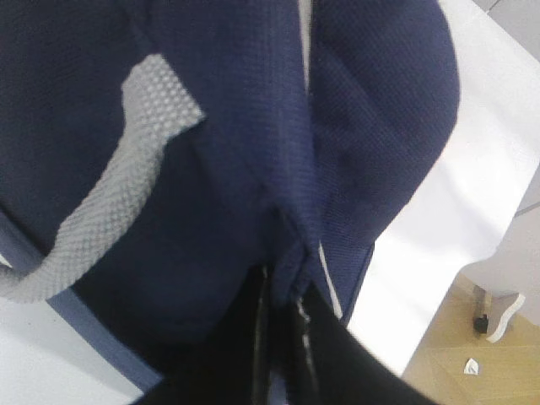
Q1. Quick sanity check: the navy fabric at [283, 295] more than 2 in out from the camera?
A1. yes

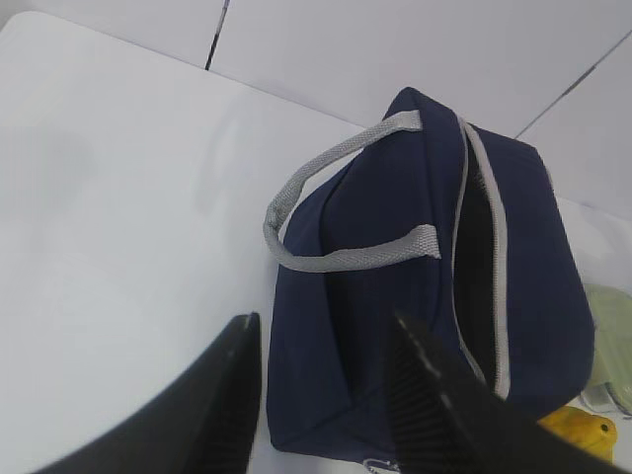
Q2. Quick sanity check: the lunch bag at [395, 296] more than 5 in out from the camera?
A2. yes

